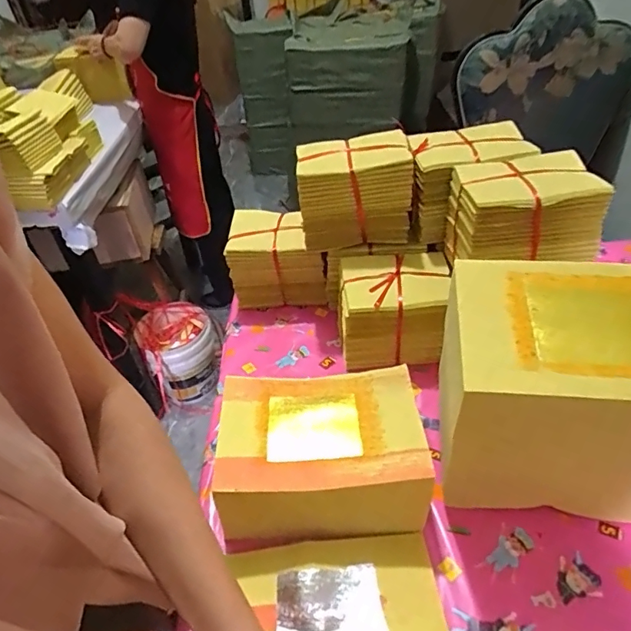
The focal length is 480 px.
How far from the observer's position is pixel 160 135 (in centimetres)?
161.7

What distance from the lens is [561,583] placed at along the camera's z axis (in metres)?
0.514

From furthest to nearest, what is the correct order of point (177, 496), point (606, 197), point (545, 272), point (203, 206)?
point (203, 206)
point (606, 197)
point (545, 272)
point (177, 496)

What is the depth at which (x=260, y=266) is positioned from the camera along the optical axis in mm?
809

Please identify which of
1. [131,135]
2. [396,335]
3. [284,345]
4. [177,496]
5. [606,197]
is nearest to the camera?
[177,496]

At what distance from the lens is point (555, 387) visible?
1.301 ft

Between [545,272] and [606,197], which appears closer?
[545,272]

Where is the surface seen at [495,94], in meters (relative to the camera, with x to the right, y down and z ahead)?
(0.439, -0.541, 1.191)

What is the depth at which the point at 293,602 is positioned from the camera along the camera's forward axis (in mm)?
508

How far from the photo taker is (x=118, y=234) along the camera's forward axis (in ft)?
4.750

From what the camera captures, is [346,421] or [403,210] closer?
[346,421]

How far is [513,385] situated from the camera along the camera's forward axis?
403 mm

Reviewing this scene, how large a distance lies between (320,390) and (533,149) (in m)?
0.432

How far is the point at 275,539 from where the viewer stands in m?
0.554

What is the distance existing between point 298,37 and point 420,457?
228.3 cm

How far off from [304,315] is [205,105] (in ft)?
3.710

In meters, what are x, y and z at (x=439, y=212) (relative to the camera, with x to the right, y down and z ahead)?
(0.183, -0.153, 0.721)

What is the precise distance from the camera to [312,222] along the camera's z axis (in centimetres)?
74.1

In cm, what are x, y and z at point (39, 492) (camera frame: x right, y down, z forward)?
(-13.3, 8.5, 22.9)

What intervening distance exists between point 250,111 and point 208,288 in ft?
4.140

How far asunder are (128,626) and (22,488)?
247 millimetres

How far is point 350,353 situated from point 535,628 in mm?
387

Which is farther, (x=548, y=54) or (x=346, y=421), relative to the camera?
(x=548, y=54)
